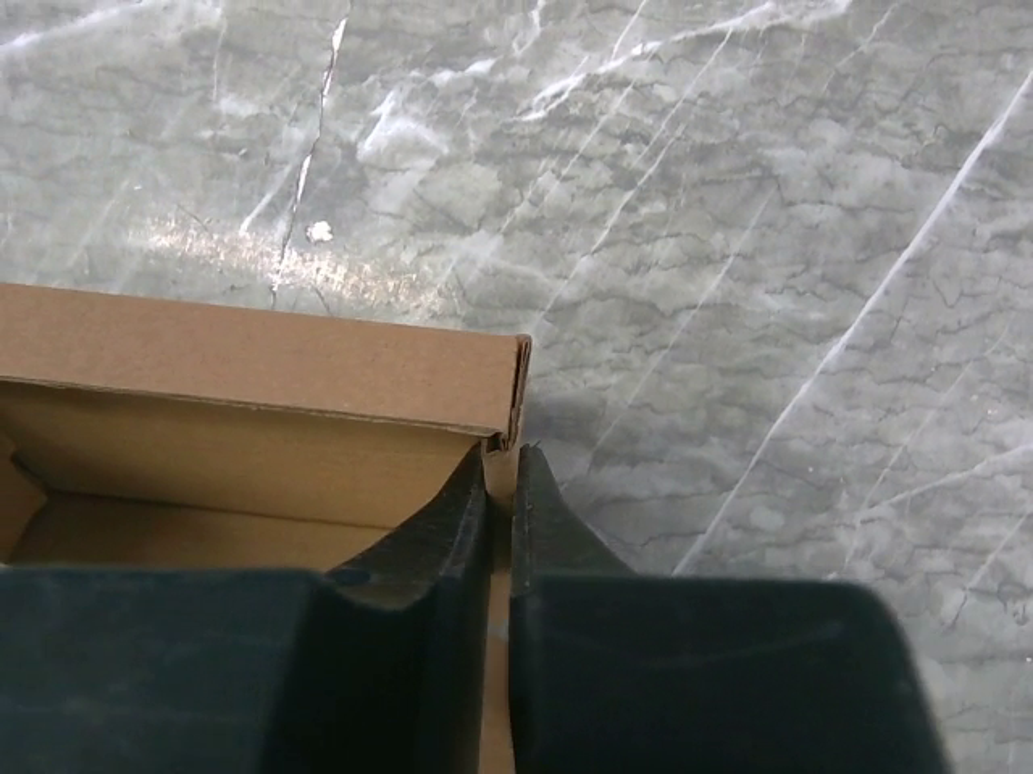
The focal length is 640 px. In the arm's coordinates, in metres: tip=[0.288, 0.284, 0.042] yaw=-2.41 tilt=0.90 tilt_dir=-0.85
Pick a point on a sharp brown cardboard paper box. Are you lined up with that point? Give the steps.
Sharp brown cardboard paper box: pixel (178, 434)
Spot straight below the gripper: (509, 451)
Error right in the picture ≈ -0.075 m
Error up in the picture ≈ 0.007 m
Picture right, in the arm's axes = (cos(yaw), sin(yaw)) = (cos(-2.41), sin(-2.41)) = (-0.744, -0.668)
Picture up, in the arm's axes = (-sin(yaw), cos(yaw)) = (0.668, -0.744)
Move = error right · picture right + error up · picture up = -0.075 · (-0.744, -0.668) + 0.007 · (0.668, -0.744) = (0.060, 0.045) m
Goal = tip + move = (0.288, 0.284) + (0.060, 0.045) = (0.348, 0.329) m
Distance to move = √(0.060² + 0.045²) = 0.075 m
Lined up (within 0.02 m)? 0.075 ≥ 0.02, so no
